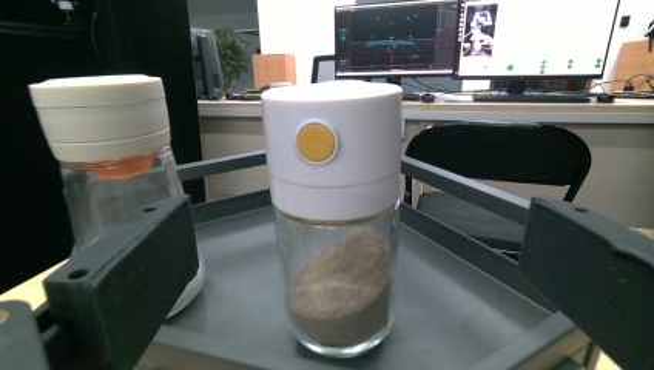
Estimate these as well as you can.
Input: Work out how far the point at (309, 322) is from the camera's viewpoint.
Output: Estimated at 16.8 cm.
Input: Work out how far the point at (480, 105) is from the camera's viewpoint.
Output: Estimated at 137.2 cm.
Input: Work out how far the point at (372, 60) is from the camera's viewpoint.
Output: Estimated at 172.3 cm.
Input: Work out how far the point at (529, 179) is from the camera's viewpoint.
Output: Estimated at 85.3 cm.
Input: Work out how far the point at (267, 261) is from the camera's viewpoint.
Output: Estimated at 26.9 cm.
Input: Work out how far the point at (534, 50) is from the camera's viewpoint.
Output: Estimated at 146.4 cm.
